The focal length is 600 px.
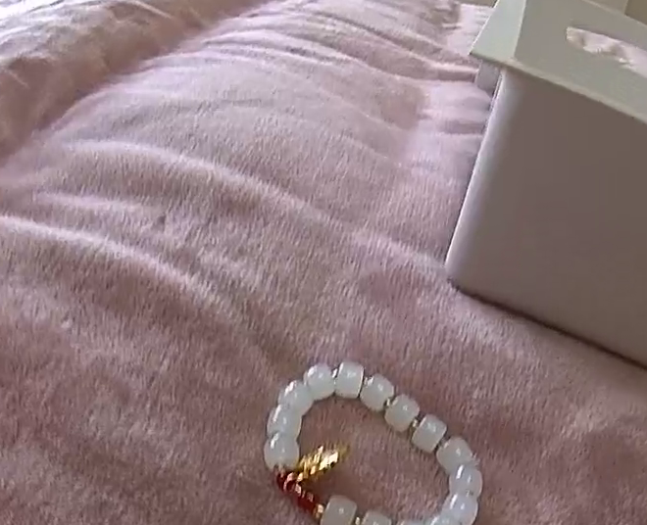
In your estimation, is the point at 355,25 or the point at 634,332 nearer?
the point at 634,332

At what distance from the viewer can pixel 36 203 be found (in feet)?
0.776

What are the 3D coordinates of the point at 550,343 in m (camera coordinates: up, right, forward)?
(-0.028, 0.090, 0.226)

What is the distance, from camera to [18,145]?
0.287 m

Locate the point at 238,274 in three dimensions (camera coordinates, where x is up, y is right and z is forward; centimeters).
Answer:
(-0.4, -3.0, 21.5)

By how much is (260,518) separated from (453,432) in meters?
0.069

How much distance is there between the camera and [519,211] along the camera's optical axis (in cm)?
21.4

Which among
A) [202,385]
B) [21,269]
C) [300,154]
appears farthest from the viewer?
[300,154]

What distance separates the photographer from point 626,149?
184 mm

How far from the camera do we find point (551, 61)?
1.411ft

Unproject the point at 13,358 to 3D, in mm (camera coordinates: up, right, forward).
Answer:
(-25, -95, 166)

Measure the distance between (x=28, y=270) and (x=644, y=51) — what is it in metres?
0.435

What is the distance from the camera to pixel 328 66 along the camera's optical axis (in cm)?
40.2

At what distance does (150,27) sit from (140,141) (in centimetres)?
20.6

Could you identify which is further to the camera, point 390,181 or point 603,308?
point 390,181

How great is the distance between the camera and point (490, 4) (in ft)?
4.149

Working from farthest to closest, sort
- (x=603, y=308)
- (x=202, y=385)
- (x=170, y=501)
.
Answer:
(x=603, y=308)
(x=202, y=385)
(x=170, y=501)

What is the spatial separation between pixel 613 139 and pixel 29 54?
0.334m

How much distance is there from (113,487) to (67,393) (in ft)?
0.110

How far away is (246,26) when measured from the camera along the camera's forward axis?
0.466 meters

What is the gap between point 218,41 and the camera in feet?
1.408

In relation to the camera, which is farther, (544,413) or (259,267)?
(259,267)

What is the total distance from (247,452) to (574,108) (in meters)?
0.151
